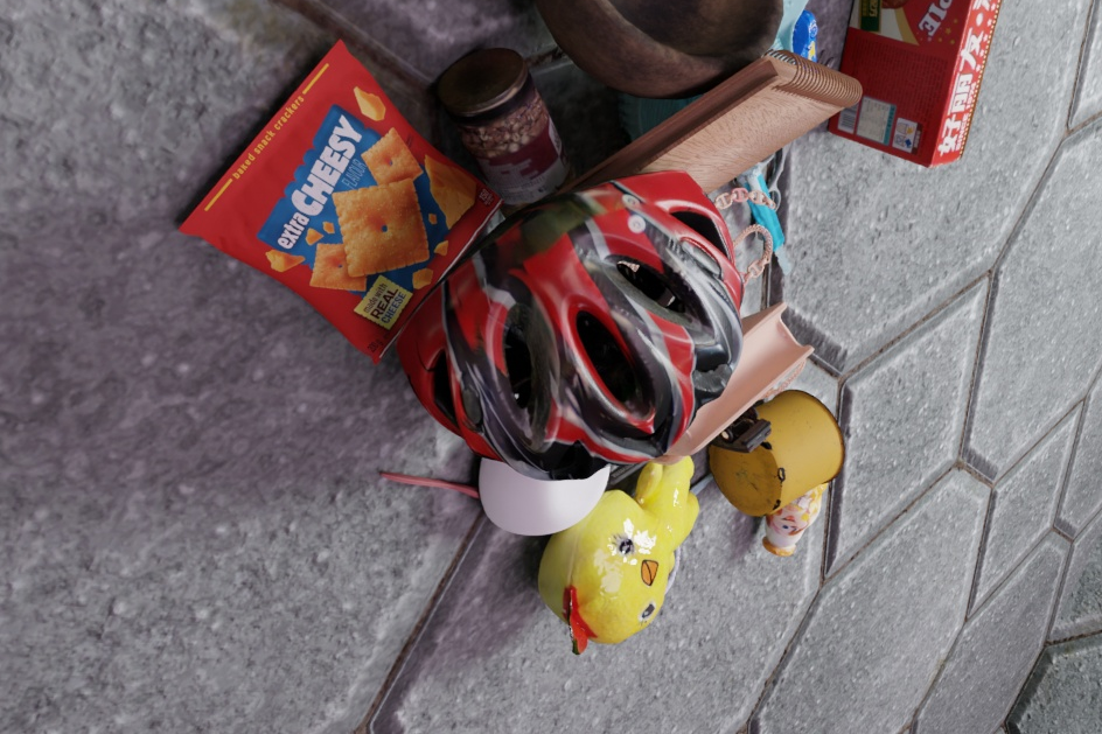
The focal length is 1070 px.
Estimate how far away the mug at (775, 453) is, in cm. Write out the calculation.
Edge pixels: (716, 483), (836, 417)
True size parallel to the image plane ≈ 13.3 cm
Apparent size = √((836 - 716)² + (483 - 417)²) = 137 px
Depth = focal length × true size / apparent size = 1070 × 13.3 / 137 = 103.9 cm
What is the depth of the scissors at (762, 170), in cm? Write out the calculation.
Edge pixels: (806, 42), (774, 247)
True size parallel to the image plane ≈ 18.1 cm
Apparent size = √((806 - 774)² + (247 - 42)²) = 207 px
Depth = focal length × true size / apparent size = 1070 × 18.1 / 207 = 93.6 cm
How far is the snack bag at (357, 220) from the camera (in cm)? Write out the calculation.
Edge pixels: (344, 42), (189, 235)
True size parallel to the image plane ≈ 14.2 cm
Apparent size = √((344 - 189)² + (235 - 42)²) = 248 px
Depth = focal length × true size / apparent size = 1070 × 14.2 / 248 = 61.3 cm
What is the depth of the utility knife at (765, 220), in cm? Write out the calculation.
Edge pixels: (752, 166), (787, 274)
True size parallel to the image plane ≈ 10.0 cm
Apparent size = √((787 - 752)² + (274 - 166)²) = 114 px
Depth = focal length × true size / apparent size = 1070 × 10.0 / 114 = 93.9 cm
